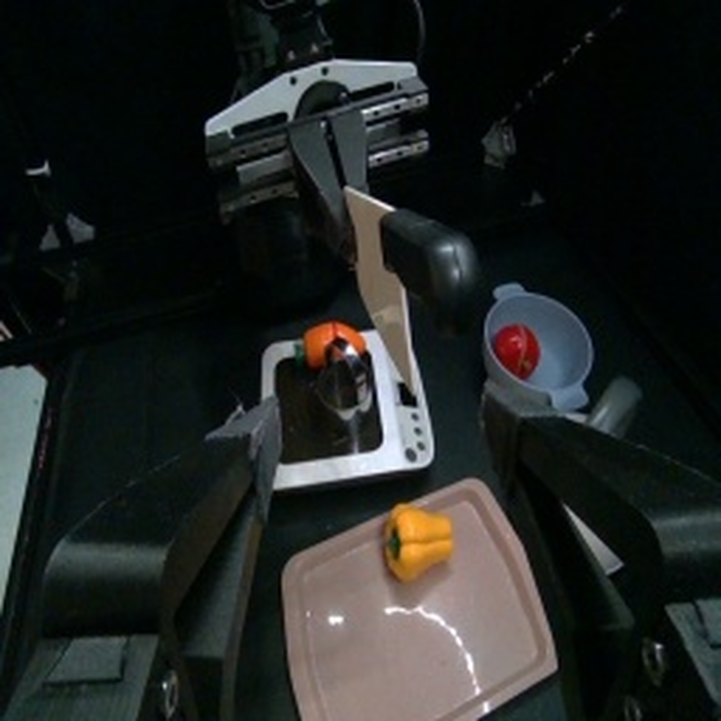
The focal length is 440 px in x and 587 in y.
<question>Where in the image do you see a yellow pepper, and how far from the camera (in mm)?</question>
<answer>(418,536), 389mm</answer>
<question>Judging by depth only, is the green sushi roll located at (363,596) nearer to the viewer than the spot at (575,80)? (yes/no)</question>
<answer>I'd need a view that shows the green sushi roll, and this one doesn't.</answer>
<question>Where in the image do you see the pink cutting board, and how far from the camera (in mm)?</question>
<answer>(367,635), 383mm</answer>
